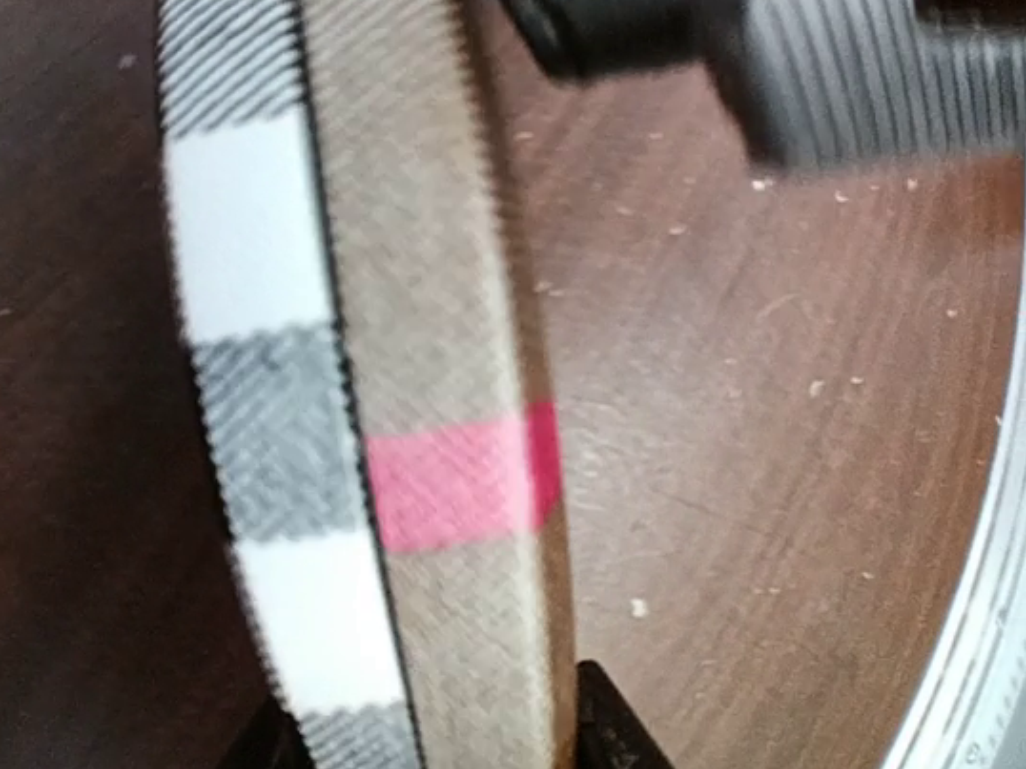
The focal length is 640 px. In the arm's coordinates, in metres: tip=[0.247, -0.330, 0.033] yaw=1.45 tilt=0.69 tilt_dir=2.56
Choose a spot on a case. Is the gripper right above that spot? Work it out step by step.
Case: pixel (384, 361)
Going straight down, the gripper lands at: (402, 655)
Error right in the image ≈ -0.023 m
Error up in the image ≈ 0.043 m
Image right, in the arm's axes = (cos(yaw), sin(yaw)) = (cos(1.45), sin(1.45)) = (0.121, 0.993)
Image up, in the arm's axes = (-sin(yaw), cos(yaw)) = (-0.993, 0.121)
Move = error right × image right + error up × image up = -0.023 × (0.121, 0.993) + 0.043 × (-0.993, 0.121) = (-0.045, -0.018) m
Target = tip + move = (0.247, -0.330) + (-0.045, -0.018) = (0.202, -0.348) m
Distance to move = √((-0.045)² + (-0.018)²) = 0.048 m
Lined up (within 0.02 m)? 0.048 ≥ 0.02, so no
